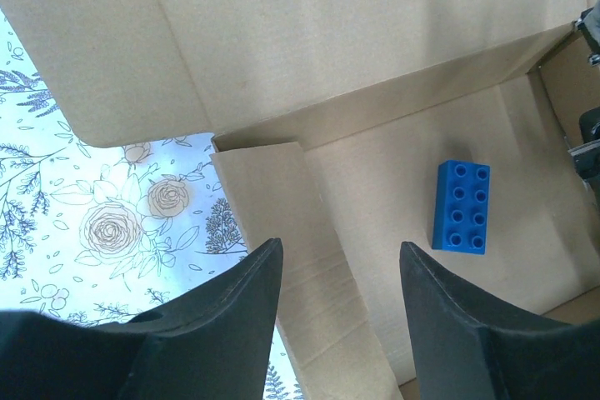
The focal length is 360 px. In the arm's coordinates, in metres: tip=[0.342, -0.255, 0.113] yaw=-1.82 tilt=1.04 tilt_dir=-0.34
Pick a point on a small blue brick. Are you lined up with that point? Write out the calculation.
Small blue brick: at (462, 177)
Where the gripper would land if lowered straight down: (330, 251)
Gap right in the picture ≈ 0.096 m
Gap up in the picture ≈ 0.052 m
Picture right, in the arm's axes = (cos(yaw), sin(yaw)) = (cos(-1.82), sin(-1.82)) = (-0.247, -0.969)
Picture up, in the arm's axes = (-sin(yaw), cos(yaw)) = (0.969, -0.247)
Move = gap right * picture right + gap up * picture up = 0.096 * (-0.247, -0.969) + 0.052 * (0.969, -0.247) = (0.027, -0.106) m
New position = tip + move = (0.342, -0.255) + (0.027, -0.106) = (0.369, -0.361) m
Distance to move = sqrt(0.027^2 + (-0.106)^2) = 0.109 m
Lined up (within 0.02 m)? 0.109 >= 0.02, so no
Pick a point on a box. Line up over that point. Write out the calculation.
Box: at (347, 92)
Where the gripper would land if lowered straight down: (330, 251)
Gap right in the picture ≈ 0.006 m
Gap up in the picture ≈ 0.085 m
Picture right, in the arm's axes = (cos(yaw), sin(yaw)) = (cos(-1.82), sin(-1.82)) = (-0.247, -0.969)
Picture up, in the arm's axes = (-sin(yaw), cos(yaw)) = (0.969, -0.247)
Move = gap right * picture right + gap up * picture up = 0.006 * (-0.247, -0.969) + 0.085 * (0.969, -0.247) = (0.081, -0.027) m
New position = tip + move = (0.342, -0.255) + (0.081, -0.027) = (0.423, -0.282) m
Distance to move = sqrt(0.081^2 + (-0.027)^2) = 0.085 m
Lined up to begin with (within 0.02 m)? 0.085 >= 0.02, so no
